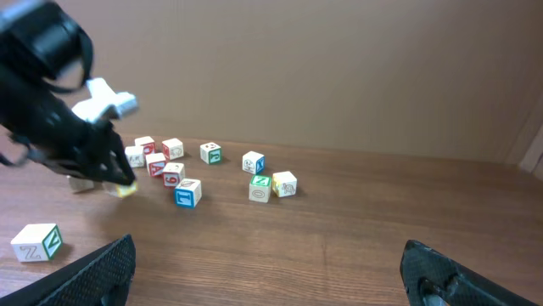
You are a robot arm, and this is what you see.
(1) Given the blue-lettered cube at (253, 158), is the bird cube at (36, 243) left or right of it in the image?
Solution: left
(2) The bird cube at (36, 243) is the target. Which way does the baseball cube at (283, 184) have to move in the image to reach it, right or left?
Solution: left
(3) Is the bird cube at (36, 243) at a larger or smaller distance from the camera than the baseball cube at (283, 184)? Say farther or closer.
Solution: closer
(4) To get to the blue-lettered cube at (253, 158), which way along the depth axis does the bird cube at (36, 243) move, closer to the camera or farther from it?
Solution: farther
